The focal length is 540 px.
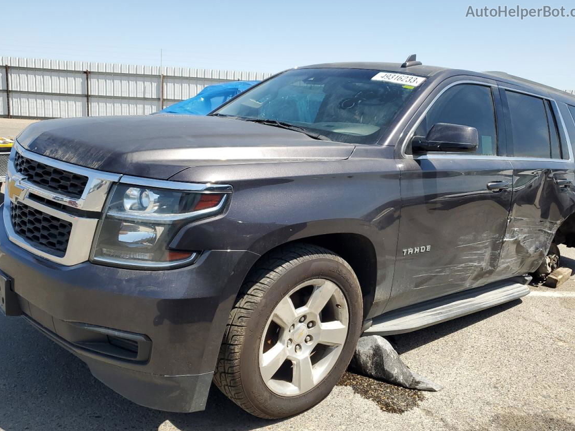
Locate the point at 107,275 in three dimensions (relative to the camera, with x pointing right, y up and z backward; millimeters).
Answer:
(-741, -248, -2249)

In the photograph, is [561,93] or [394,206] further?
[561,93]

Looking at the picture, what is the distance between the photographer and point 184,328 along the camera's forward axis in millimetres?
2255

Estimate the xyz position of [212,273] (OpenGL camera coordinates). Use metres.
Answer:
(-0.31, -0.24, -2.27)

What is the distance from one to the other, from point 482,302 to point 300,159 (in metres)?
2.10

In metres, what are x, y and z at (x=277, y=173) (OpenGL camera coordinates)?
(-0.05, 0.20, -2.51)

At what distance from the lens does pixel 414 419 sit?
9.41 feet

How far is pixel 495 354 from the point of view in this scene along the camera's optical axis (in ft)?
12.5

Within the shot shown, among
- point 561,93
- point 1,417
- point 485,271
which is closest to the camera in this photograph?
point 1,417

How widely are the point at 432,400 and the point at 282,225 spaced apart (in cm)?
147

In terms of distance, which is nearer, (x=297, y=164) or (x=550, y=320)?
(x=297, y=164)

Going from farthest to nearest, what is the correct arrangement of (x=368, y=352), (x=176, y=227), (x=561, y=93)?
1. (x=561, y=93)
2. (x=368, y=352)
3. (x=176, y=227)

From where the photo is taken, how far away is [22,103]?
24456 millimetres

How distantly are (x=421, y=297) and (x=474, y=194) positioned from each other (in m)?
0.76

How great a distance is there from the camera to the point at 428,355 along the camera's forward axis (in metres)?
3.69

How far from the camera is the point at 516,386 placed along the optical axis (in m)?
3.35

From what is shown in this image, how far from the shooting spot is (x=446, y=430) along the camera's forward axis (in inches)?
110

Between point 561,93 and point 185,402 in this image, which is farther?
point 561,93

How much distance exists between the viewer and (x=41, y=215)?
100 inches

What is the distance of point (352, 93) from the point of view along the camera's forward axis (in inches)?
140

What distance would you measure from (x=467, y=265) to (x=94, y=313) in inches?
97.3

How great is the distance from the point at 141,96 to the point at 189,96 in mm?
2140

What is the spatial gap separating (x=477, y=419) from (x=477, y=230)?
1256mm
